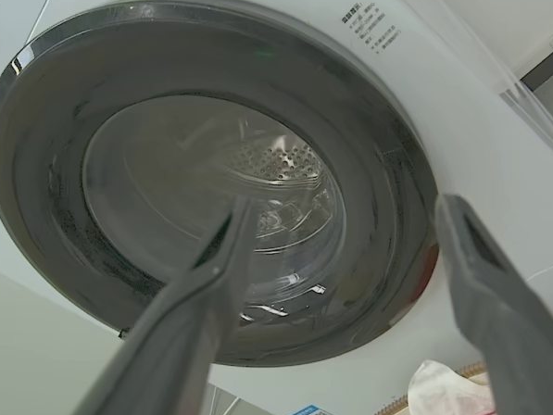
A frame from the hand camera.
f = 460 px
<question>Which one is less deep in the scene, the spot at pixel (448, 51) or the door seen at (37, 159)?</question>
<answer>the spot at pixel (448, 51)</answer>
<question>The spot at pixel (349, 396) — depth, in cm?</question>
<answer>74.5 cm</answer>
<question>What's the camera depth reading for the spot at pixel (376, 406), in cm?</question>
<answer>75.2 cm</answer>
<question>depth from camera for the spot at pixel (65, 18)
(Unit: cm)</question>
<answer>43.4 cm</answer>
